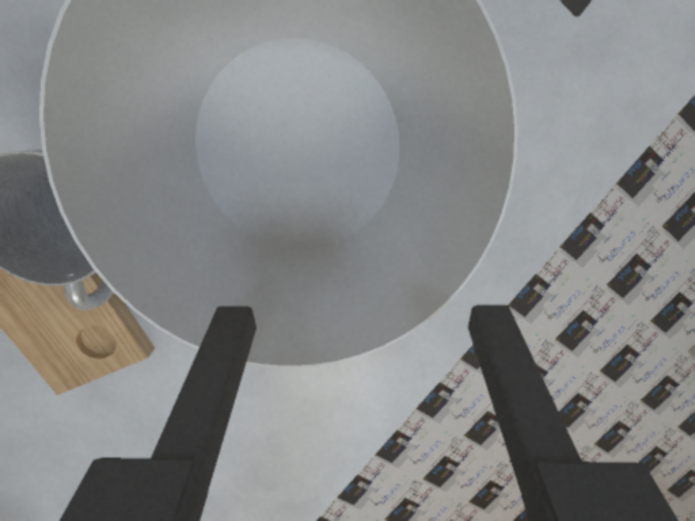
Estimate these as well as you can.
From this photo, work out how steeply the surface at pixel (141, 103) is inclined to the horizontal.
78°
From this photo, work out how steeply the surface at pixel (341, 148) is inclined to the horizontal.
0°
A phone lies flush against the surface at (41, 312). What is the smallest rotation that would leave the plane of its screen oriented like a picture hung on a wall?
90°
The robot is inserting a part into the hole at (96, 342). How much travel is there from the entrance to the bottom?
0.7 cm
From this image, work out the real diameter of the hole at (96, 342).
2.9 cm
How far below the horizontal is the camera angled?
70°
